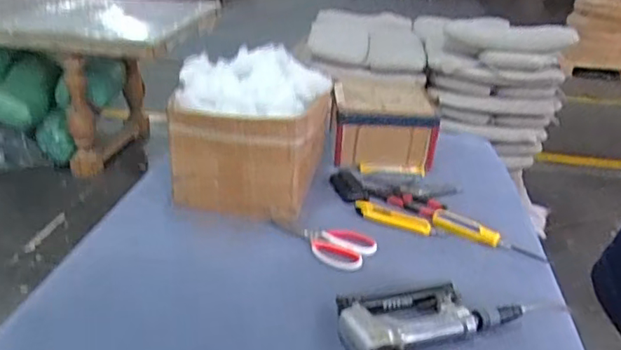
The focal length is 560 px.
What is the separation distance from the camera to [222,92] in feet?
3.379

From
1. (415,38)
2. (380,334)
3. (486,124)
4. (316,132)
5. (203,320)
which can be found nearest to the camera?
(380,334)

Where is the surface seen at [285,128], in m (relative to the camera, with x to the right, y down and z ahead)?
(-0.043, -0.076, 0.930)

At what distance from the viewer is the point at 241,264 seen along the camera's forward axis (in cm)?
89.2

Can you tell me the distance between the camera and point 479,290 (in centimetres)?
83.8

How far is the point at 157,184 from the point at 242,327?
1.391 ft

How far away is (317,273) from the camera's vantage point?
874mm

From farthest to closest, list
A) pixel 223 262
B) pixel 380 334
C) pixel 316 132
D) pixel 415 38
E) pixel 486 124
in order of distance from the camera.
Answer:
pixel 415 38 > pixel 486 124 > pixel 316 132 > pixel 223 262 > pixel 380 334

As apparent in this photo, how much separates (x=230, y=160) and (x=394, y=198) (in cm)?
32.8

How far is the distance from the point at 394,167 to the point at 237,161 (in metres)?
0.384

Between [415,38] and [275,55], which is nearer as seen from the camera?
[275,55]

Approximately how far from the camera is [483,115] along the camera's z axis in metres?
2.093

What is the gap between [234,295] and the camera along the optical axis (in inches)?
33.09

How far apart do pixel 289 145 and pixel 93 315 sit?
41.2 cm

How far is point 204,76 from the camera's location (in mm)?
1031

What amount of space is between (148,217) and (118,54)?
5.866 feet

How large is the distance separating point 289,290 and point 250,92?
404 millimetres

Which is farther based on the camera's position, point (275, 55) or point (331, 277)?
point (275, 55)

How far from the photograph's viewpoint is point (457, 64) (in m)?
2.080

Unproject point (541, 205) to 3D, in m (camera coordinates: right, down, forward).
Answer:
(0.990, 0.134, 2.542)

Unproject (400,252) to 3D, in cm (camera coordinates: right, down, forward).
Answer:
(14.7, 13.0, 94.6)

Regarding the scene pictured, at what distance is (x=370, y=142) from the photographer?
121.1 cm

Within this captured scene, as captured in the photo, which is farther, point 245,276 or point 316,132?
point 316,132
